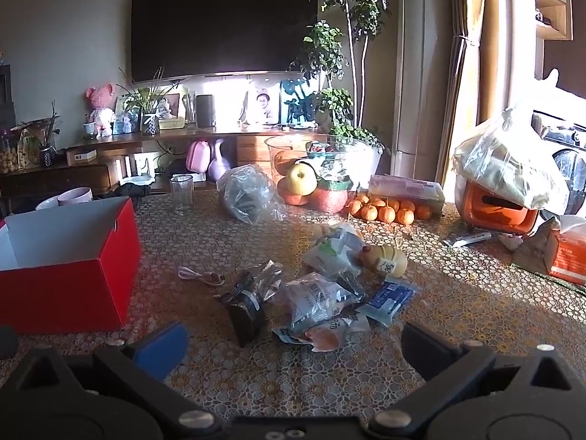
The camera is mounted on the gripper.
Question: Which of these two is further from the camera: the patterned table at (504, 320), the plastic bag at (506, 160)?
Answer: The plastic bag.

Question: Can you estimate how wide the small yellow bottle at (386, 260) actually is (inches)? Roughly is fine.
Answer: ~2 inches.

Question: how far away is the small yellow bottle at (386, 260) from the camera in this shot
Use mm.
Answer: ~470 millimetres.

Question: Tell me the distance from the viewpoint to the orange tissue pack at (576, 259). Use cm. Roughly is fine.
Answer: ~45 centimetres.

